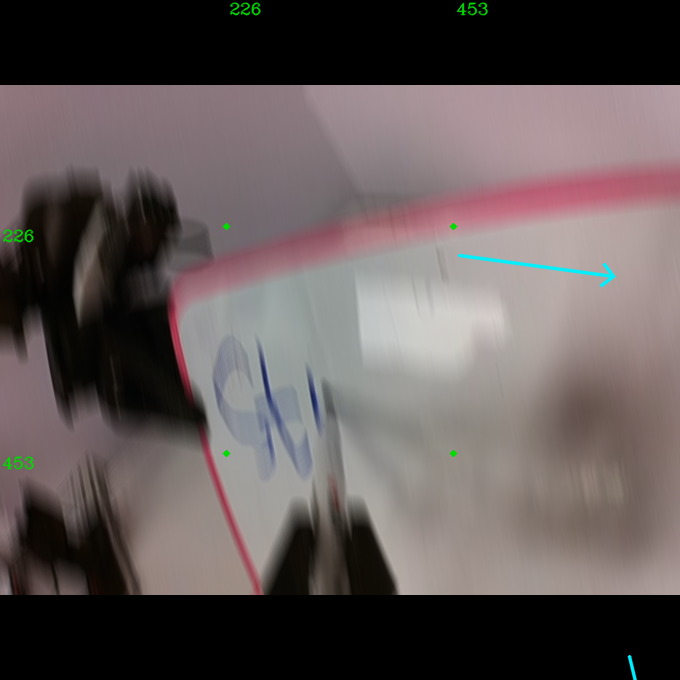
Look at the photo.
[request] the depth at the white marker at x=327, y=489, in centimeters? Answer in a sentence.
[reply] Seen from the camera, the white marker at x=327, y=489 lies at a depth of 10.2cm.
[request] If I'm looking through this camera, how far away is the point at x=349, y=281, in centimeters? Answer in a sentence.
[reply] From the lens, the point at x=349, y=281 is about 12.4cm away.
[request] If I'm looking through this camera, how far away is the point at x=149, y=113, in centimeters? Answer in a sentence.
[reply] The depth at the point at x=149, y=113 is 45.7cm.
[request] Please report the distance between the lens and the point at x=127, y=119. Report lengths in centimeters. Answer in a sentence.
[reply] The camera is separated from the point at x=127, y=119 by 43.6cm.
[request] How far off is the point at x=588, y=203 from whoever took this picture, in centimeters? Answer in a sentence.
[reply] The camera sees the point at x=588, y=203 at a depth of 7.9cm.
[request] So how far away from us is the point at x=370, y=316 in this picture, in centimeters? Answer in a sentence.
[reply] From the look of it, the point at x=370, y=316 is 12.3cm from the camera.
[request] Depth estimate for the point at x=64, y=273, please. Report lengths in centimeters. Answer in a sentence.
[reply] The depth at the point at x=64, y=273 is 21.8cm.
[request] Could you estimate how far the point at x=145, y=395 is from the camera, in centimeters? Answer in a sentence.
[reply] The distance from the camera to the point at x=145, y=395 comes out to 21.0cm.
